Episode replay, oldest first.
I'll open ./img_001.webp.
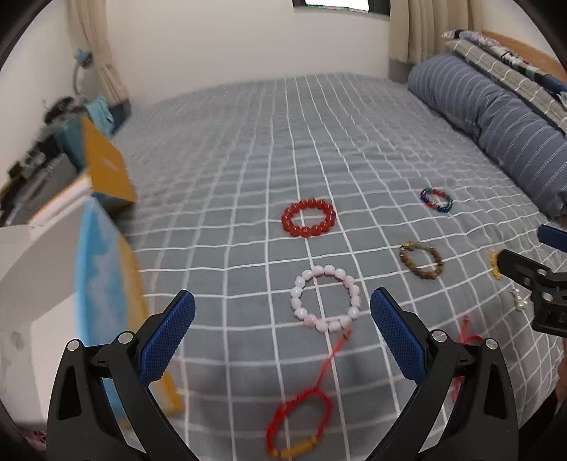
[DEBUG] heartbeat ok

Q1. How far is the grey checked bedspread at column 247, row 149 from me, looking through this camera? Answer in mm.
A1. 479 millimetres

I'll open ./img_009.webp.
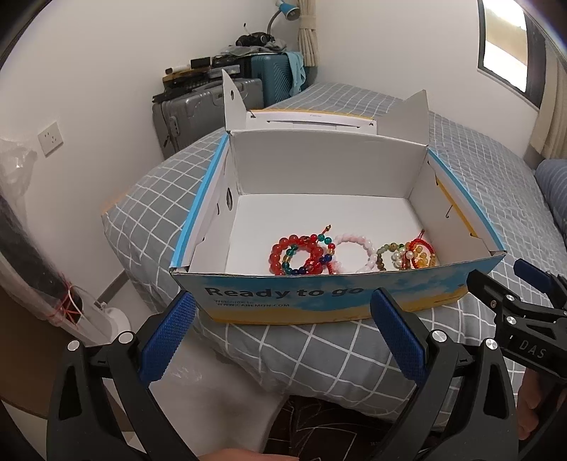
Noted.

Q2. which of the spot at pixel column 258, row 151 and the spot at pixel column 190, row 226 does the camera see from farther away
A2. The spot at pixel column 258, row 151

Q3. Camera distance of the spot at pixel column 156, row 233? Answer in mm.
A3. 321 millimetres

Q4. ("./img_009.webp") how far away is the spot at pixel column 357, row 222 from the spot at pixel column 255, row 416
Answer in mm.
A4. 721 millimetres

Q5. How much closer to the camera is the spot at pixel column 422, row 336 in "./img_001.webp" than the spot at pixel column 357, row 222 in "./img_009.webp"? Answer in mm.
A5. 268 millimetres

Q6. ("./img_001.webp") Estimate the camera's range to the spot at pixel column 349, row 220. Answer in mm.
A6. 285 millimetres

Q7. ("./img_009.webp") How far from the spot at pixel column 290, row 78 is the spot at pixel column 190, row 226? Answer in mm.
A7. 1100 millimetres

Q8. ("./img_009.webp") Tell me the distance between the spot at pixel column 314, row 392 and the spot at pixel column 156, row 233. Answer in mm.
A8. 335 millimetres

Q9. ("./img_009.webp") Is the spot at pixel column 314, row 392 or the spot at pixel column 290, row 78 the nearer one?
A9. The spot at pixel column 314, row 392

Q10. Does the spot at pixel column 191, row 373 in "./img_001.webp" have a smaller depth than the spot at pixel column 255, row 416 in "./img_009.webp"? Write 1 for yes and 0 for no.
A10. 1

